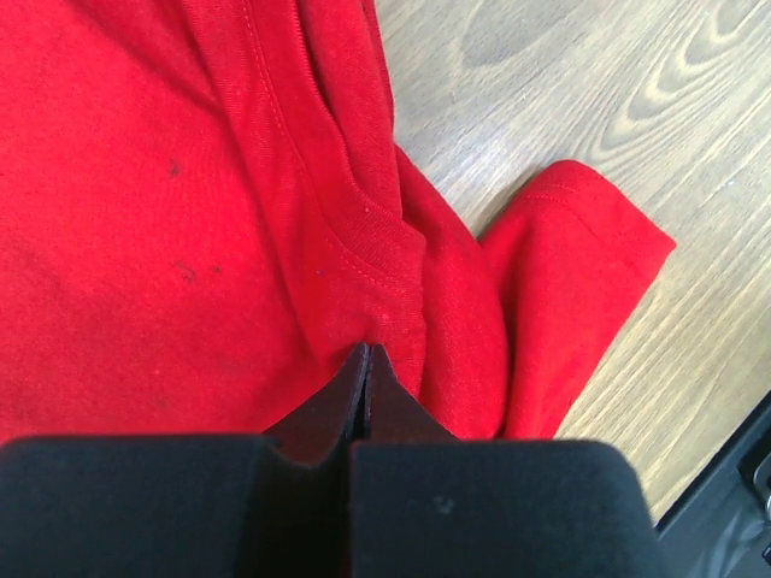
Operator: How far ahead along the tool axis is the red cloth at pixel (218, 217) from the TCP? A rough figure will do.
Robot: Around 41mm to go.
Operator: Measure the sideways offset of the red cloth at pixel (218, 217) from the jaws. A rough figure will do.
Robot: About 51mm left, I think.
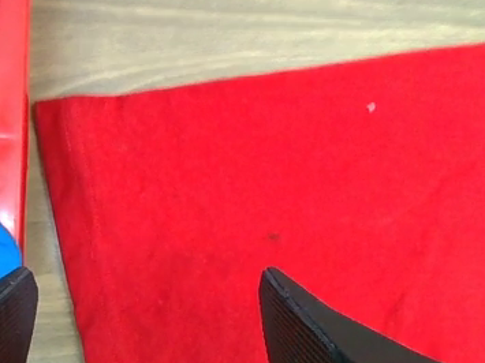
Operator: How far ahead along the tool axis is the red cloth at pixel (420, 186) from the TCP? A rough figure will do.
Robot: Around 126mm to go.
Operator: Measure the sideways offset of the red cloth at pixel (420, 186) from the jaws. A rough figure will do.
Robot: About 151mm right, I think.
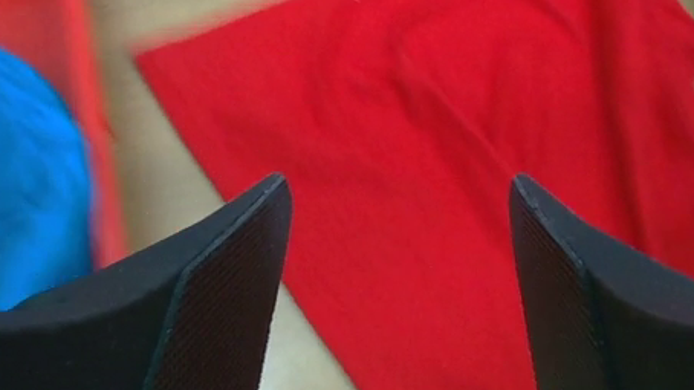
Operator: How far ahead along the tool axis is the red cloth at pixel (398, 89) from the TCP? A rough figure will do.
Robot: Around 254mm to go.
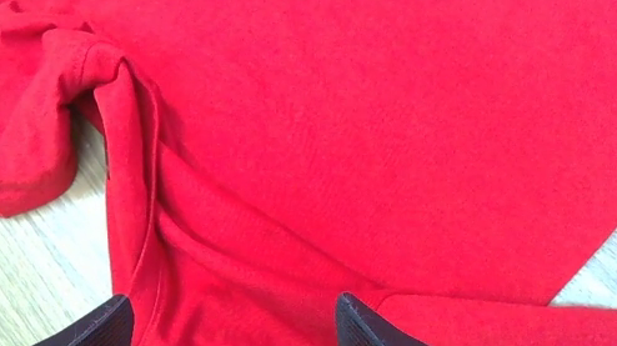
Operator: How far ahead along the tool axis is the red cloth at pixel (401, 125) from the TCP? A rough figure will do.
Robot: Around 128mm to go.
